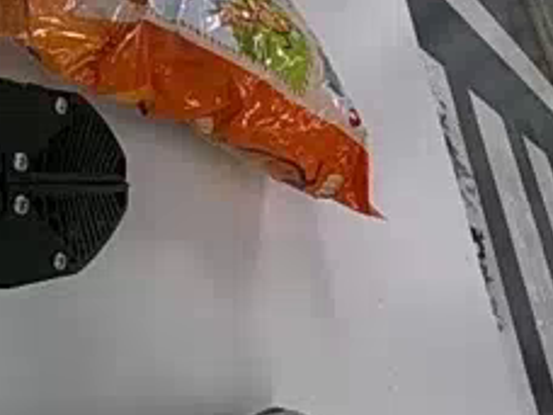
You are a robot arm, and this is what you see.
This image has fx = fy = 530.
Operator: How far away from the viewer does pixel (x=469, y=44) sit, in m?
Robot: Looks like 3.829 m.
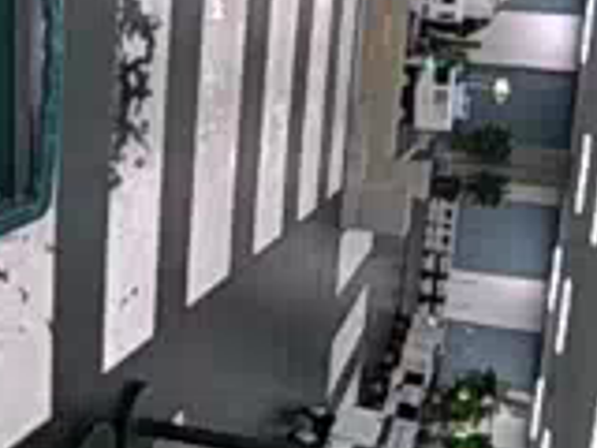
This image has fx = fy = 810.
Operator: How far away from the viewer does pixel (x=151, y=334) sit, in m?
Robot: Looks like 3.045 m.
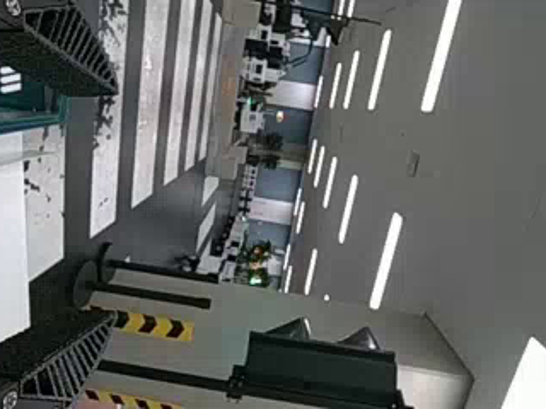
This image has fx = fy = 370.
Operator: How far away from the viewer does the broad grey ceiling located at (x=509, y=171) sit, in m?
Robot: Looks like 2.497 m.
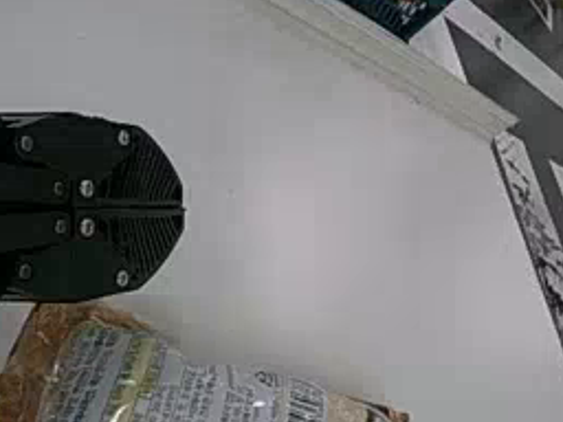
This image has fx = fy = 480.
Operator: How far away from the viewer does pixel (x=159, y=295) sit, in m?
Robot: Looks like 0.253 m.
